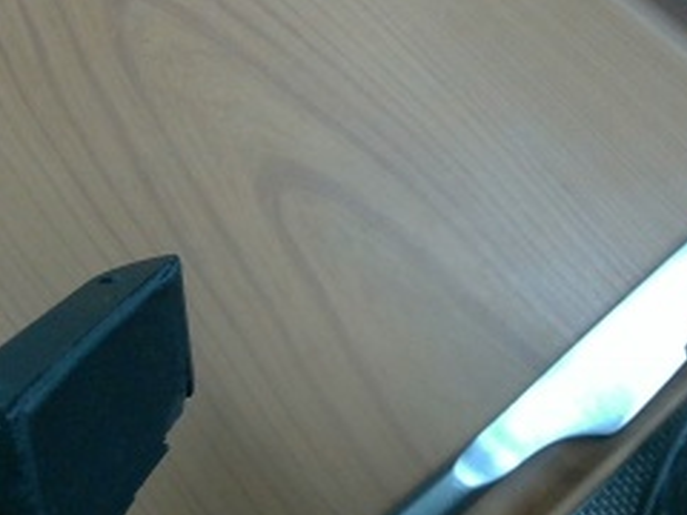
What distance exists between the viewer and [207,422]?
16.3cm

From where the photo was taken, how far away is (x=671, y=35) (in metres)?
0.17

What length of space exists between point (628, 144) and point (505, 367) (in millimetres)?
71

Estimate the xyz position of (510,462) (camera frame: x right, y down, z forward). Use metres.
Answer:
(0.039, 0.048, 0.143)

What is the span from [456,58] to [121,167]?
0.338ft

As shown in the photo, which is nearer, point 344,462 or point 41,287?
point 344,462

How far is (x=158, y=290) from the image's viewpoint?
0.09m

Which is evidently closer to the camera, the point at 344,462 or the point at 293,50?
the point at 344,462

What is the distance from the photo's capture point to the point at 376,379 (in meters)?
0.16

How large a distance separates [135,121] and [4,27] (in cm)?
6.2

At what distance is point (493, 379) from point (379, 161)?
0.220 ft

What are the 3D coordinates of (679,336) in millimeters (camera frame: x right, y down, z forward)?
(81, 19, 141)

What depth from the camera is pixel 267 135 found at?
183mm

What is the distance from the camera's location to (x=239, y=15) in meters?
0.20

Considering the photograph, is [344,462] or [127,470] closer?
[127,470]

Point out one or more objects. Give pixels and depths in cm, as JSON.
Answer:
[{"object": "steel knife", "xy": [659, 330], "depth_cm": 14.3}]

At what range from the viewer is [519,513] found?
14.0 centimetres

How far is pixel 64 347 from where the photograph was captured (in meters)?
0.07
